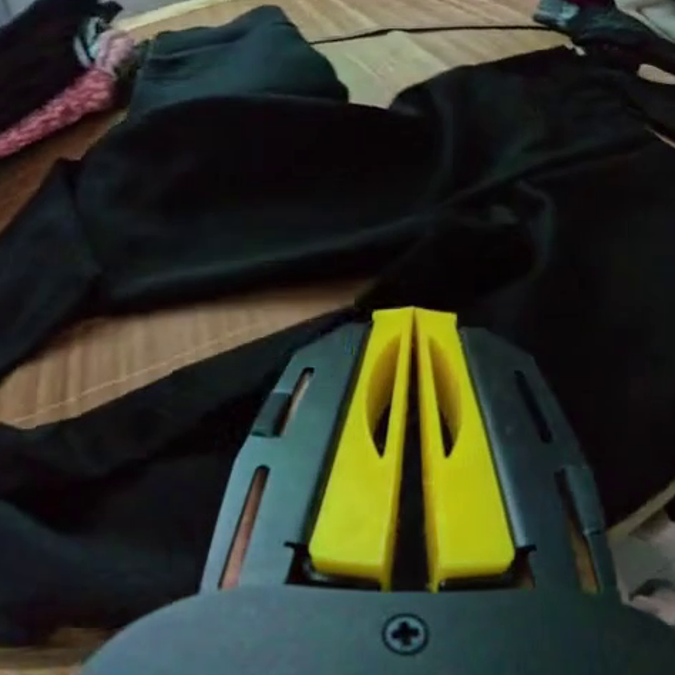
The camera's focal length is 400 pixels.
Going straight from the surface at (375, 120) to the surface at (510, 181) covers 13 cm.
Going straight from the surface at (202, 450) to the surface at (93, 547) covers 9 cm.
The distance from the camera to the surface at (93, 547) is 20 cm.
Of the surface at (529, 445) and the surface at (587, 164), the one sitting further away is the surface at (587, 164).
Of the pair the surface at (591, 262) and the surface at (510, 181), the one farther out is the surface at (510, 181).
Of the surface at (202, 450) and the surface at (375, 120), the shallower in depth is the surface at (202, 450).
